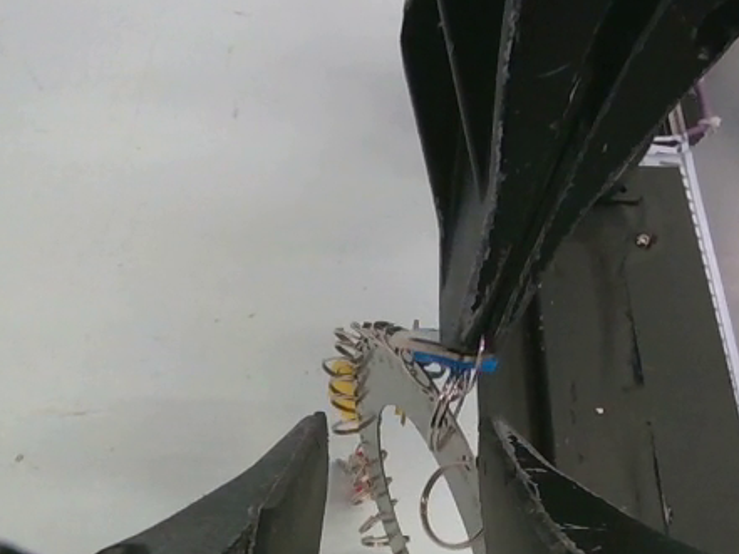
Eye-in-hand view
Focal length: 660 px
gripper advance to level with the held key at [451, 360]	0.016 m
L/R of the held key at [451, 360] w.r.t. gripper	Right
